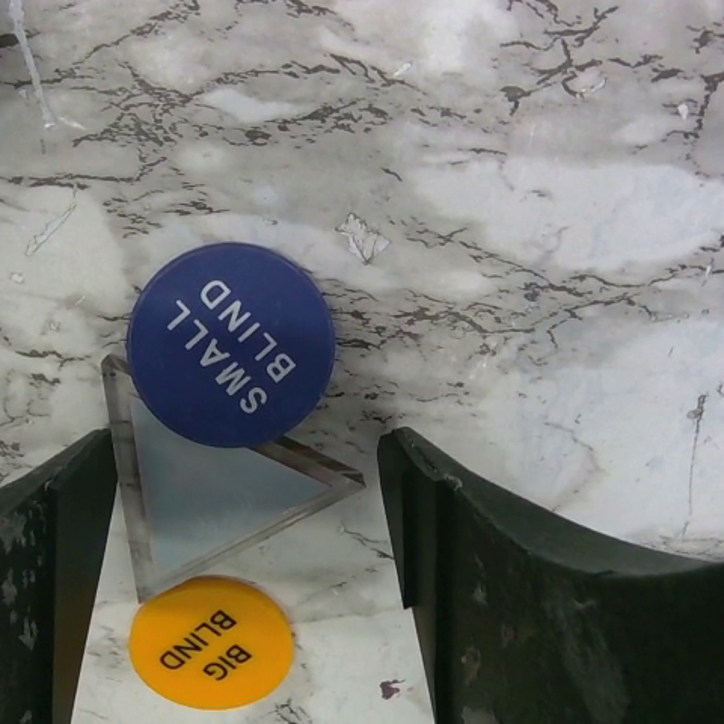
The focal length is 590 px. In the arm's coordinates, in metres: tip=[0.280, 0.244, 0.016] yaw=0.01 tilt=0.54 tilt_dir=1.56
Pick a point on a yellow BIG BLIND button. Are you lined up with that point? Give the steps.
Yellow BIG BLIND button: pixel (211, 641)
Spot straight below the gripper: (258, 443)
Offset right in the picture ≈ -0.017 m
Offset up in the picture ≈ -0.066 m
Picture right, in the arm's axes = (cos(yaw), sin(yaw)) = (cos(0.01), sin(0.01)) = (1.000, 0.010)
Picture up, in the arm's axes = (-sin(yaw), cos(yaw)) = (-0.010, 1.000)
Move = offset right × picture right + offset up × picture up = -0.017 × (1.000, 0.010) + (-0.066) × (-0.010, 1.000) = (-0.016, -0.066) m
New position = tip + move = (0.280, 0.244) + (-0.016, -0.066) = (0.264, 0.178) m
Length of the move = √((-0.016)² + (-0.066)²) = 0.068 m
Lined up (within 0.02 m)? 0.068 ≥ 0.02, so no
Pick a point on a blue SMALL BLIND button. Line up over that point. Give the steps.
Blue SMALL BLIND button: pixel (233, 331)
Spot straight below the gripper: (258, 443)
Offset right in the picture ≈ -0.005 m
Offset up in the picture ≈ 0.032 m
Picture right, in the arm's axes = (cos(yaw), sin(yaw)) = (cos(0.01), sin(0.01)) = (1.000, 0.010)
Picture up, in the arm's axes = (-sin(yaw), cos(yaw)) = (-0.010, 1.000)
Move = offset right × picture right + offset up × picture up = -0.005 × (1.000, 0.010) + 0.032 × (-0.010, 1.000) = (-0.005, 0.032) m
New position = tip + move = (0.280, 0.244) + (-0.005, 0.032) = (0.275, 0.276) m
Length of the move = √((-0.005)² + 0.032²) = 0.032 m
Lined up to begin with (within 0.02 m)? 0.032 ≥ 0.02, so no
